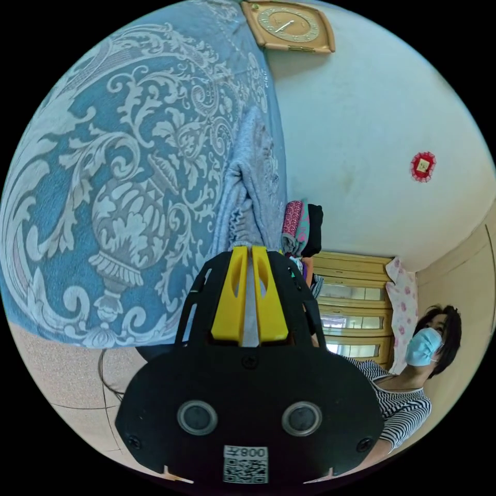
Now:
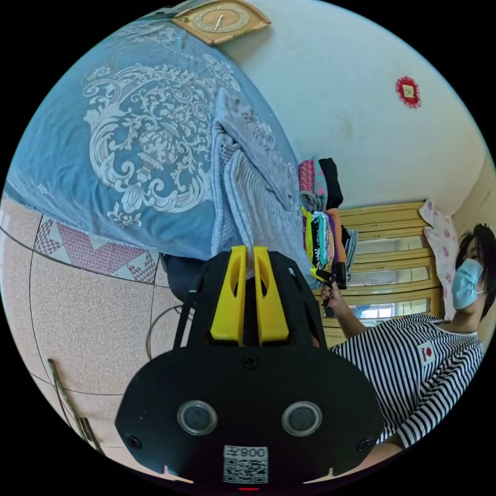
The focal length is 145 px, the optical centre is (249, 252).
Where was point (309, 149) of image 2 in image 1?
[302, 190]
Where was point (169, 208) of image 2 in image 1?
[155, 339]
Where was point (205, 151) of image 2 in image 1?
[210, 216]
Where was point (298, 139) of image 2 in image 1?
[296, 177]
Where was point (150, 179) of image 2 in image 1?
[121, 311]
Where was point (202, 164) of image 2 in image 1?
[203, 243]
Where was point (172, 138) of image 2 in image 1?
[164, 196]
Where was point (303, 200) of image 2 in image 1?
[282, 242]
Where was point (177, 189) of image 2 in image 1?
[166, 312]
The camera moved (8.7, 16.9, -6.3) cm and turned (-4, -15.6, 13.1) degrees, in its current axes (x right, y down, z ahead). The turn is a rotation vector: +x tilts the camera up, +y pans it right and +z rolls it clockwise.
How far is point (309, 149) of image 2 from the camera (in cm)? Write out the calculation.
Same point in image 1: (302, 190)
Lens distortion: too large to triangulate
Depth by eye ≈ 106.3 cm
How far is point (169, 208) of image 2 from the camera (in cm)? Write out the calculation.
Same point in image 1: (155, 339)
Lens distortion: too large to triangulate
Depth by eye ≈ 20.6 cm
